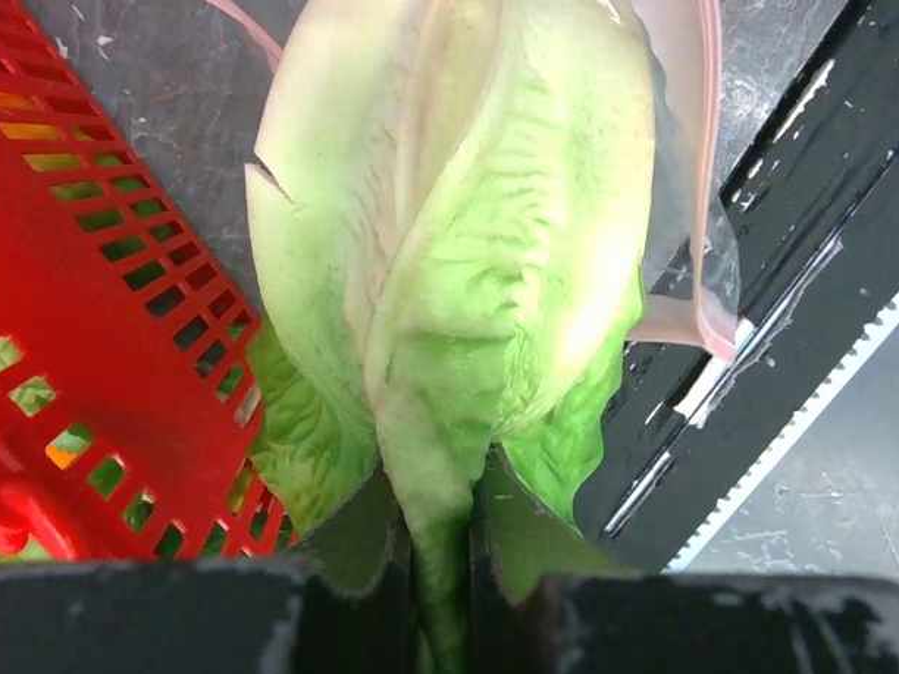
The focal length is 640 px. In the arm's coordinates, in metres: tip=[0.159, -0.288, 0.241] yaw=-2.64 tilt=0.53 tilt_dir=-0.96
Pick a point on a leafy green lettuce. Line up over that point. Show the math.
Leafy green lettuce: at (467, 250)
Going straight down, the gripper lands at: (475, 248)
Gap right in the image ≈ 0.007 m
Gap up in the image ≈ 0.050 m
Image right, in the arm's axes = (cos(yaw), sin(yaw)) = (cos(-2.64), sin(-2.64)) = (-0.877, -0.481)
Image up, in the arm's axes = (-sin(yaw), cos(yaw)) = (0.481, -0.877)
Move = gap right × image right + gap up × image up = 0.007 × (-0.877, -0.481) + 0.050 × (0.481, -0.877) = (0.018, -0.047) m
Goal = tip + move = (0.159, -0.288) + (0.018, -0.047) = (0.177, -0.335) m
Length of the move = √(0.018² + (-0.047)²) = 0.050 m
Lined up before moving (within 0.02 m)? 0.050 ≥ 0.02, so no
